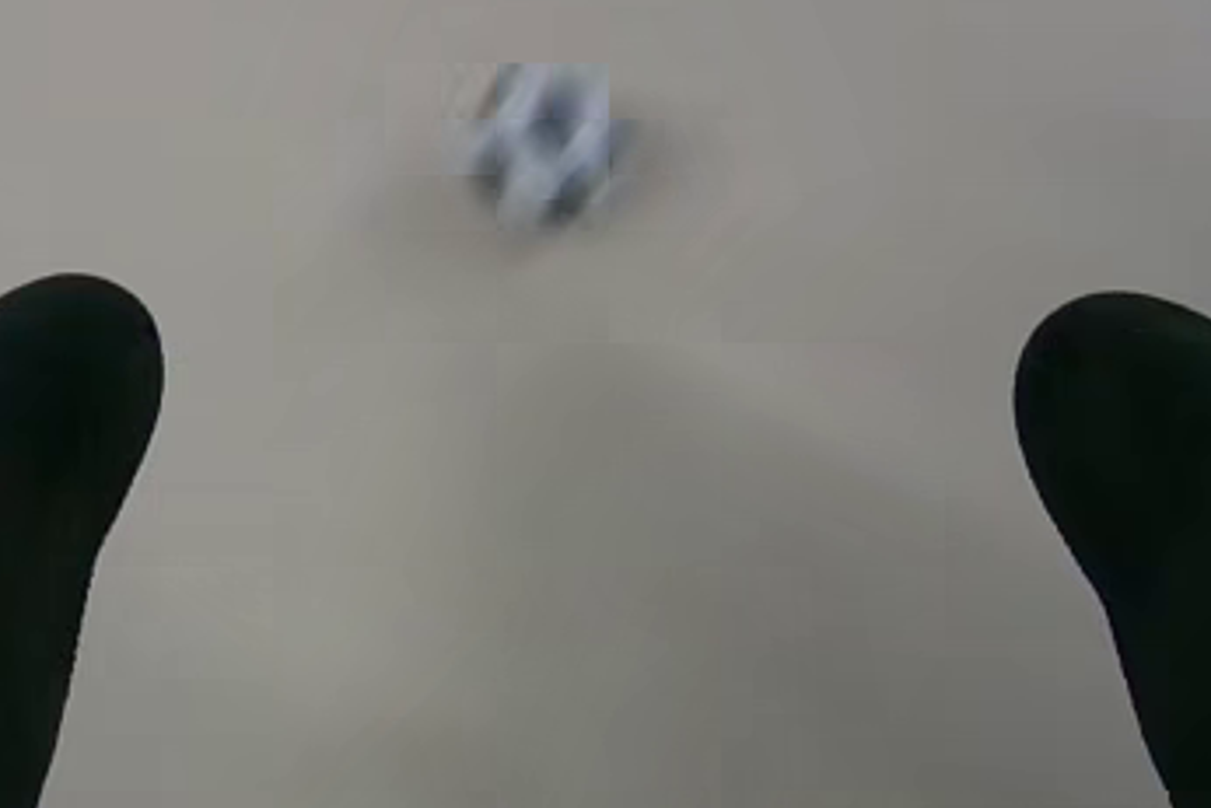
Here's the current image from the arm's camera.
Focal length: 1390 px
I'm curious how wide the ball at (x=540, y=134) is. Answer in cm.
roughly 2.1 cm
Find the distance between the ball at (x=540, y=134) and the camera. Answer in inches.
roughly 7.9 in
